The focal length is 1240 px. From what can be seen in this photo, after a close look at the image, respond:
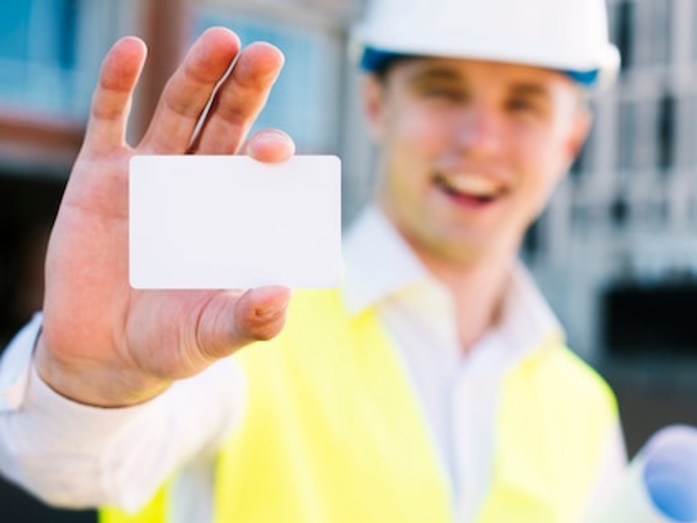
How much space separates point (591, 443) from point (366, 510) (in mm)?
590

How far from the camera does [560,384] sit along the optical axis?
224 centimetres

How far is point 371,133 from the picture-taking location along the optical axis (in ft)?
7.53

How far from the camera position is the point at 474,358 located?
6.92ft

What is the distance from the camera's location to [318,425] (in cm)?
183

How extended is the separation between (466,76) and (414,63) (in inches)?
3.9

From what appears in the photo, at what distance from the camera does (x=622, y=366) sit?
1312 cm

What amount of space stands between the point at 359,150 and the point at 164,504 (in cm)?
1906

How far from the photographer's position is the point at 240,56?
1.35 metres

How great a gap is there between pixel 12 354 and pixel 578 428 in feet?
3.50

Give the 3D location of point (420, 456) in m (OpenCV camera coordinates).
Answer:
(0.11, 0.29, 1.87)

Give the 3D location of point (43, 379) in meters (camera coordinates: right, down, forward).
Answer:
(-0.37, 0.14, 1.50)

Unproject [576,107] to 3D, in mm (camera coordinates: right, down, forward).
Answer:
(419, -283, 2251)

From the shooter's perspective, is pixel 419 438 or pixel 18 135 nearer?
pixel 419 438

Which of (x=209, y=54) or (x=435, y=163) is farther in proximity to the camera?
(x=435, y=163)

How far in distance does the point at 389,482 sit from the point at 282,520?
173mm

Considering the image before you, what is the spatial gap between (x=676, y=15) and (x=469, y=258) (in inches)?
1566

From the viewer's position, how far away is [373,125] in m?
2.31

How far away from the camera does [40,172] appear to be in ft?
59.3

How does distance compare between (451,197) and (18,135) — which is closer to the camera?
(451,197)

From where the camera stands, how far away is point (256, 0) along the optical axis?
19.3 m

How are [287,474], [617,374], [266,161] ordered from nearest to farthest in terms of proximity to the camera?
[266,161], [287,474], [617,374]

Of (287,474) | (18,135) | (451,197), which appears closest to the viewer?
(287,474)
